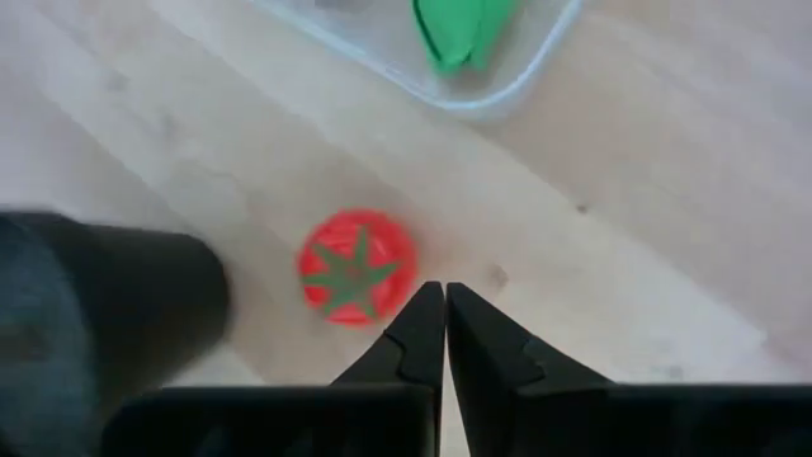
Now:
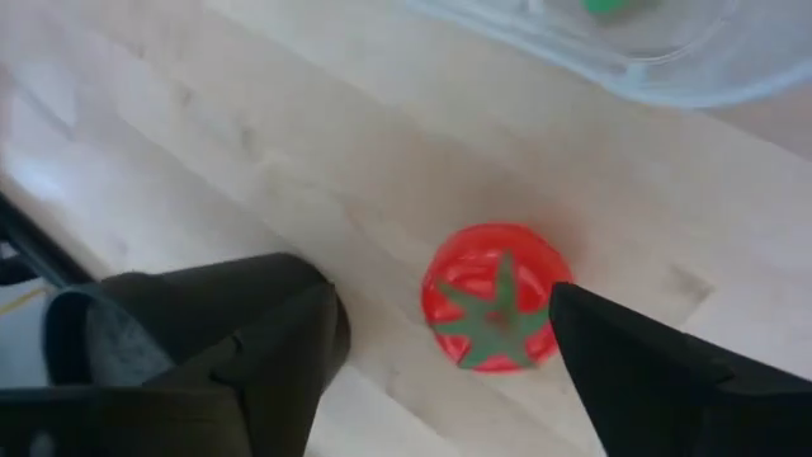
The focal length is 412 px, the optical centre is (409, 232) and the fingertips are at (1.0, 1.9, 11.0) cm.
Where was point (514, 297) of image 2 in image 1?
[367, 257]
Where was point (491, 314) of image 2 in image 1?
[350, 269]
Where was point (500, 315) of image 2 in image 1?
[356, 270]
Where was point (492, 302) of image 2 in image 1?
[351, 260]
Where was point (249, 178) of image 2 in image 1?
[165, 164]
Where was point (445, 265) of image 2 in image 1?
[321, 233]
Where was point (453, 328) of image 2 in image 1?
[319, 279]
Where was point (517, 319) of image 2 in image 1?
[368, 274]
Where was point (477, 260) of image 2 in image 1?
[344, 230]
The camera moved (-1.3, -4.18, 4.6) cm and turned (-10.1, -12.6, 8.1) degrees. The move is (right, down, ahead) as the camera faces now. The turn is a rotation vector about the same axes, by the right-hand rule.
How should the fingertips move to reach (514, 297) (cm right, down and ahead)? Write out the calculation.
Same point in image 1: (367, 257)
Lens distortion: small
With the camera's turn undone = (367, 257) rotated by (10.1, 12.6, -8.1) degrees = (457, 183)
Parallax in y = 183 - 297 = -114 px
Pixels from centre = 183 - 232 = -49 px
Depth = (focal length * move down - pixels from centre * move ahead) / parallax = (412 * (-4.18) - (-49) * 4.6) / (-114) = (-1722.16 - (-225.4)) / (-114) = -1496.76 / (-114) = 13.1 cm
Right of the camera = (x - centre x) * depth / focal length = (514 - 409) * 13.1 / 412 = 3.3 cm
Down from the camera = (y - centre y) * depth / focal length = (297 - 232) * 13.1 / 412 = 2.1 cm
Offset = (right, down, depth) - fingertips = (3.3, 2.1, 13.1) - (1.0, 1.9, 11.0) = (2.3, 0.2, 2.1) cm
Would closing now pinch that exact spot? no
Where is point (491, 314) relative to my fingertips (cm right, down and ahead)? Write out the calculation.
Same point in image 1: (350, 269)
Lens distortion: small
With the camera's turn undone = (350, 269) rotated by (10.1, 12.6, -8.1) degrees = (442, 198)
Parallax in y = 198 - 314 = -116 px
Pixels from centre = 198 - 232 = -34 px
Depth = (focal length * move down - pixels from centre * move ahead) / parallax = (412 * (-4.18) - (-34) * 4.6) / (-116) = (-1722.16 - (-156.4)) / (-116) = -1565.76 / (-116) = 13.5 cm
Right of the camera = (x - centre x) * depth / focal length = (491 - 409) * 13.5 / 412 = 2.7 cm
Down from the camera = (y - centre y) * depth / focal length = (314 - 232) * 13.5 / 412 = 2.7 cm
Offset = (right, down, depth) - fingertips = (2.7, 2.7, 13.5) - (1.0, 1.9, 11.0) = (1.7, 0.8, 2.5) cm
Would closing now pinch that exact spot? no
